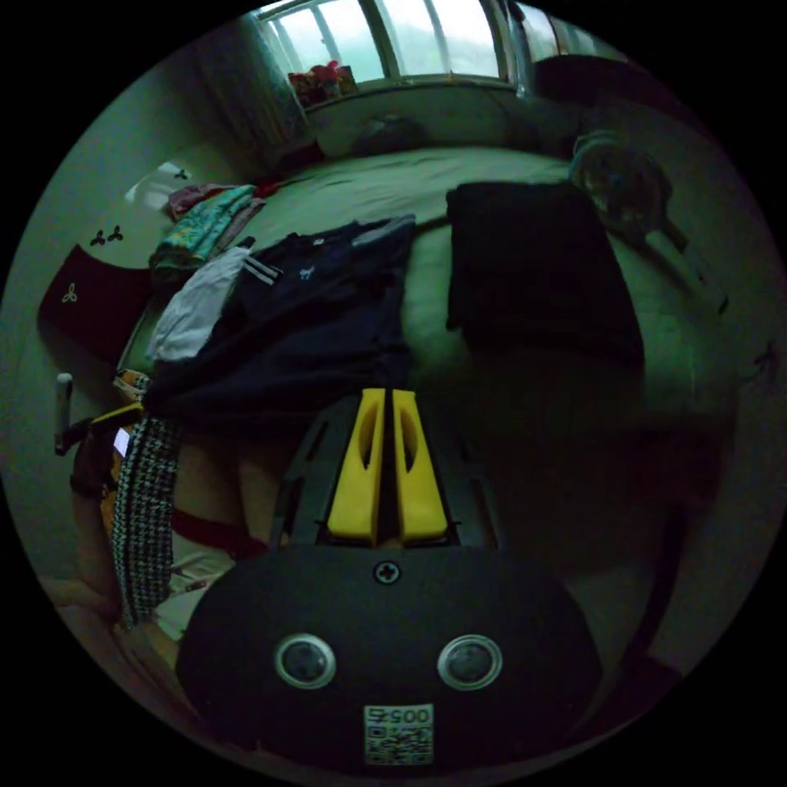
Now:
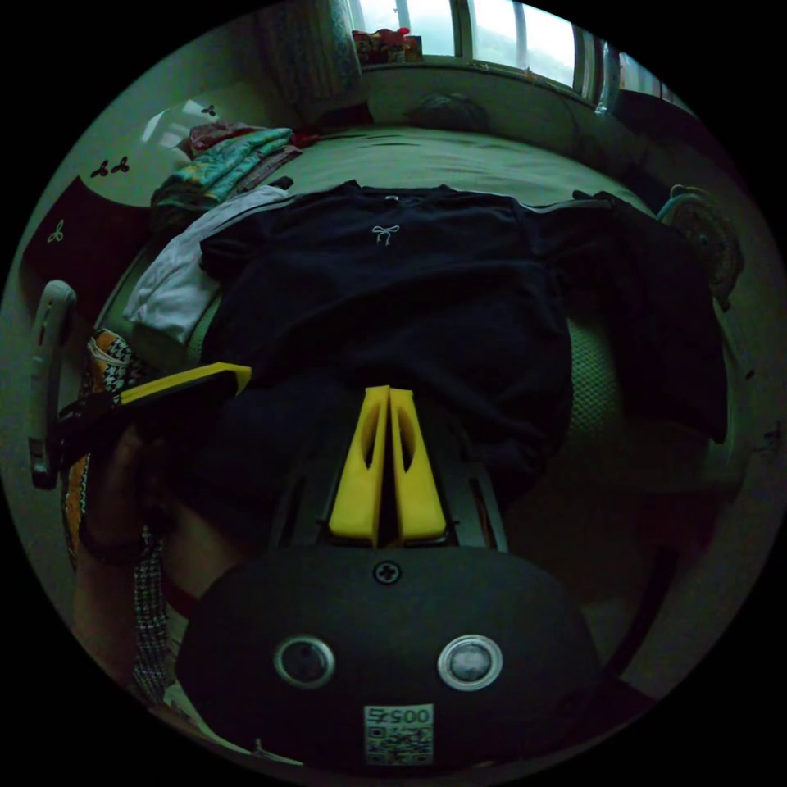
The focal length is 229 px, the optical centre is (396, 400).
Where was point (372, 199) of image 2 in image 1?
[303, 247]
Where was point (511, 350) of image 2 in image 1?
[366, 331]
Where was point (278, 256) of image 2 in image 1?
[245, 302]
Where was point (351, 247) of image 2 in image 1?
[286, 288]
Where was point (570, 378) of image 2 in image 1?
[414, 338]
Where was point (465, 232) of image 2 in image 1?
[355, 257]
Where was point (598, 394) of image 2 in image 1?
[444, 345]
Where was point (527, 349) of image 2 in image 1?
[376, 327]
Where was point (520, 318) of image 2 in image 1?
[374, 308]
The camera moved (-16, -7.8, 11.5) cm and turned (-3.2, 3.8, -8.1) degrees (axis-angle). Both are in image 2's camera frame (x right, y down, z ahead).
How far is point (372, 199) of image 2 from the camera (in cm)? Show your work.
In image 1: (303, 247)
Lens distortion: too large to triangulate
Depth by eye ≈ 31.5 cm
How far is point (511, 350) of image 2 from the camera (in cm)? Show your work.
In image 1: (366, 331)
Lens distortion: too large to triangulate
Depth by eye ≈ 20.1 cm
